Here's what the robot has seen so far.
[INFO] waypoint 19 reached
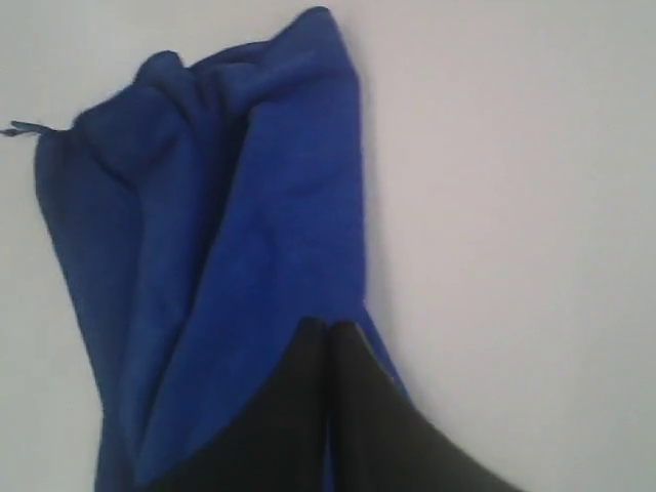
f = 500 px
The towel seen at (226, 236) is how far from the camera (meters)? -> Around 0.282 m.
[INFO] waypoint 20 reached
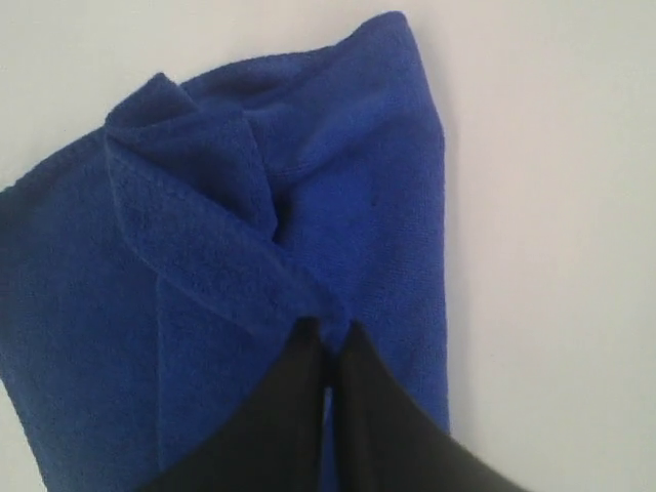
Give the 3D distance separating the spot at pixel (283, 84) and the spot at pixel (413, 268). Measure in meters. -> Around 0.096 m.
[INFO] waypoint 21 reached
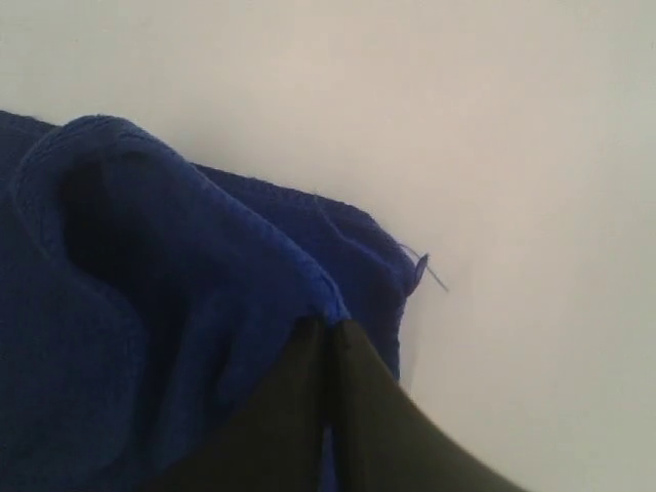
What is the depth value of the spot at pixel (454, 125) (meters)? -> Around 0.212 m.
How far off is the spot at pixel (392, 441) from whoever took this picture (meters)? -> Around 0.070 m.
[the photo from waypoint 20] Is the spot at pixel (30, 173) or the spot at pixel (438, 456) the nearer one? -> The spot at pixel (438, 456).
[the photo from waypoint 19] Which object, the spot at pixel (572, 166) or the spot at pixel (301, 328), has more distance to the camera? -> The spot at pixel (572, 166).
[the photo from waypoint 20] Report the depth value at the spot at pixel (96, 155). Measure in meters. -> Around 0.233 m.
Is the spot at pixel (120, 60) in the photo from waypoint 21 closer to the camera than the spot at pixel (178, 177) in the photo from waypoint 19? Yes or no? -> Yes.
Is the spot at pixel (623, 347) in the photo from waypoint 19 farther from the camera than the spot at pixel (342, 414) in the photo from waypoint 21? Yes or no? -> Yes.
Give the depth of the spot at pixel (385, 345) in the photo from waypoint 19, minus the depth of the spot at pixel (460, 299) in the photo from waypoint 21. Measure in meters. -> 0.058 m.
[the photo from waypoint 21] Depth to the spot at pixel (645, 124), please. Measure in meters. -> Around 0.211 m.
